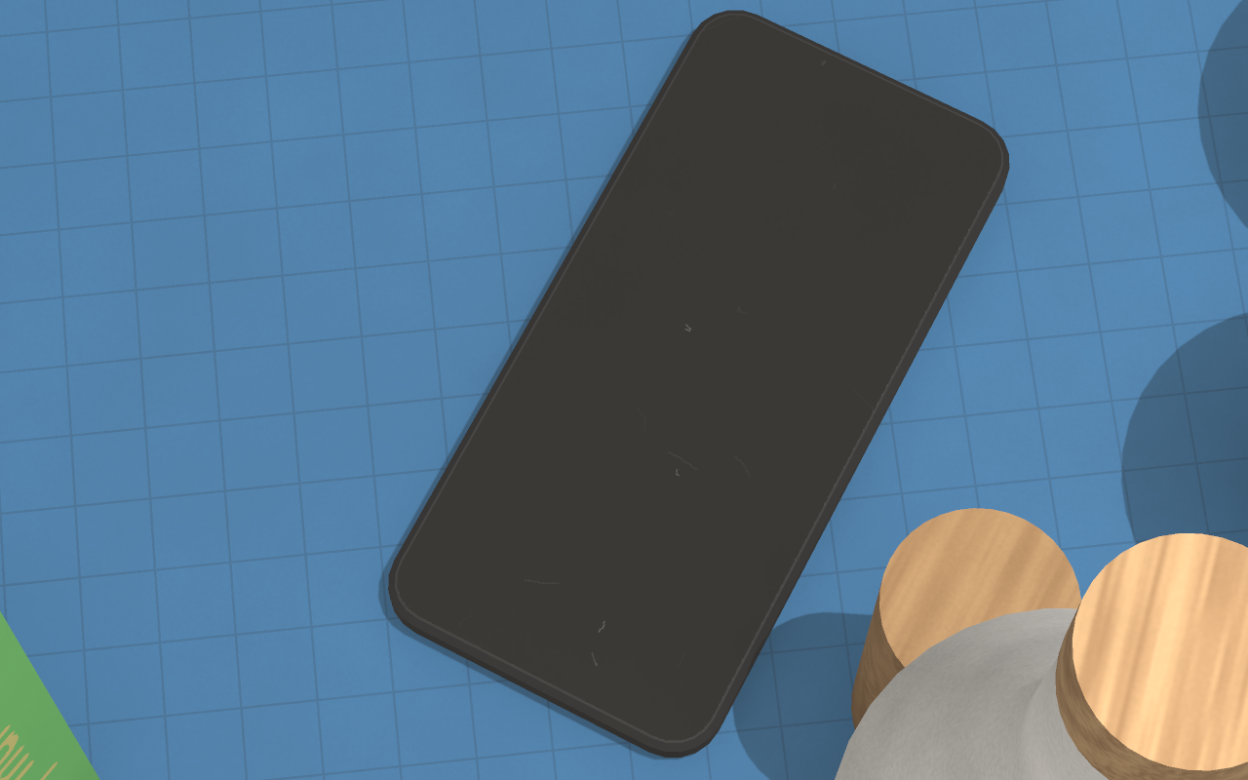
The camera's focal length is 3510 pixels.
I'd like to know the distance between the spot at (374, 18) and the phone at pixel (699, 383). 4.5 inches
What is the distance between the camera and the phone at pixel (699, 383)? 29.5 inches
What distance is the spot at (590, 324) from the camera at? 29.7 inches
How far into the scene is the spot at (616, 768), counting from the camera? 28.7 inches
